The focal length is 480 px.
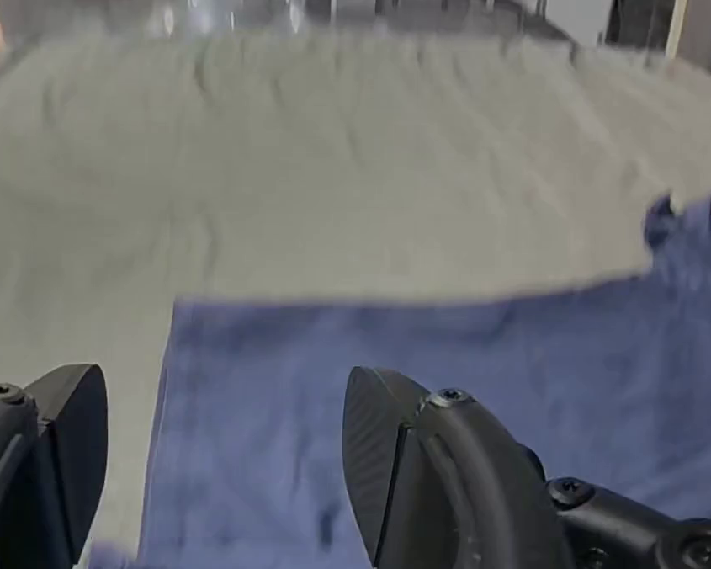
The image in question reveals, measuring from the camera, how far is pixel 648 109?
0.787m

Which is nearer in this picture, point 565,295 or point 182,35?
point 565,295

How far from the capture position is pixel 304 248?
42.0cm

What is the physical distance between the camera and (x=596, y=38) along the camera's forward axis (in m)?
2.554

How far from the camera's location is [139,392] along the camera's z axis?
0.295 meters

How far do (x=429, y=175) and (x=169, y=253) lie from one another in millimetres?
299

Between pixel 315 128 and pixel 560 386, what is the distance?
421 mm

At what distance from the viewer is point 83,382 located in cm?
9.4

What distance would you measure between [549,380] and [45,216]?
465 millimetres

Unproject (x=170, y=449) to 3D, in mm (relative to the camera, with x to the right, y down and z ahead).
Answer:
(-105, 106, 272)

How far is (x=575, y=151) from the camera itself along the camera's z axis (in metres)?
0.618

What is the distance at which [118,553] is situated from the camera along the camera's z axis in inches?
8.70

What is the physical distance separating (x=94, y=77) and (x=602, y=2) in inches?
116.49

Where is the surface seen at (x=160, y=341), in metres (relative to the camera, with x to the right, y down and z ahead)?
(-0.137, 0.045, 0.328)

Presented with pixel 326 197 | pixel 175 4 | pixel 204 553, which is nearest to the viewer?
pixel 204 553

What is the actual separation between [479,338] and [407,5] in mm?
3693

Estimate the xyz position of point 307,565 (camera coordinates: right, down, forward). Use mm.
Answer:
(-16, 154, 239)

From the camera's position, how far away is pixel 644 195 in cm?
55.5

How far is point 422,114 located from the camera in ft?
2.134

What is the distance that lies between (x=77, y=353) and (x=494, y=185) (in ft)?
1.481

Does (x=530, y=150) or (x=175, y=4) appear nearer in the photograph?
(x=530, y=150)

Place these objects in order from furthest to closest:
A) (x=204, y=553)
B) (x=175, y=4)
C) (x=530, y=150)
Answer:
(x=175, y=4)
(x=530, y=150)
(x=204, y=553)

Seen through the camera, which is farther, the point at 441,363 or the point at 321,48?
the point at 321,48
